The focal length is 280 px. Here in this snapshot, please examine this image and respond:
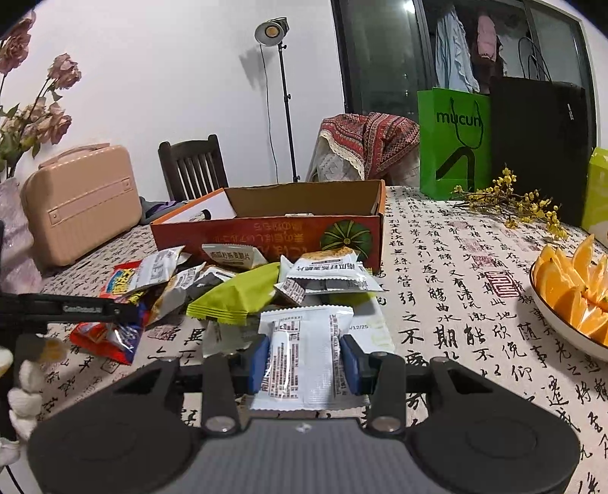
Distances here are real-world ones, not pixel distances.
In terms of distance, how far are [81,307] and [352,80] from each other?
2157 mm

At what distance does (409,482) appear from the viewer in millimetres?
38

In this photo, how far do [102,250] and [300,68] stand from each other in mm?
1762

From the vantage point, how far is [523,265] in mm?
298

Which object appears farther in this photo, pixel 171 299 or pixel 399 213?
pixel 399 213

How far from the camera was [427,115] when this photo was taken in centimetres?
53.7

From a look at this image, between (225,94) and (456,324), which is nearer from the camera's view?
(456,324)

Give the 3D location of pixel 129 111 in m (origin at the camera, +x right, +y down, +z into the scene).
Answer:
(-0.626, -0.583, 0.738)

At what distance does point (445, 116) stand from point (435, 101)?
43 mm

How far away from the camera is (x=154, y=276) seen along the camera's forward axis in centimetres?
27.9

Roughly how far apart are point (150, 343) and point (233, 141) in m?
1.544

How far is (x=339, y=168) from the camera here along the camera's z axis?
118.3cm

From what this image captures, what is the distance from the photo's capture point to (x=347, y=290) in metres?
0.231

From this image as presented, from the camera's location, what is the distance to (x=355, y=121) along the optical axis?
47.25 inches

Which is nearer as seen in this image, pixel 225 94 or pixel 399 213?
pixel 399 213

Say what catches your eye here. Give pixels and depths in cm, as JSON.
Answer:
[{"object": "green packet", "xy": [239, 294], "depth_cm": 20.5}, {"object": "white snack packet", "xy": [304, 342], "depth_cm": 13.8}, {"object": "box", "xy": [266, 231], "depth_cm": 33.6}, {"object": "green paper bag", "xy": [456, 144], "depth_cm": 53.4}]

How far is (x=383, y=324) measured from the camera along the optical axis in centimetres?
21.3

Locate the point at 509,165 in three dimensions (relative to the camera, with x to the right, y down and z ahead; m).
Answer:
(0.472, -0.253, 0.489)
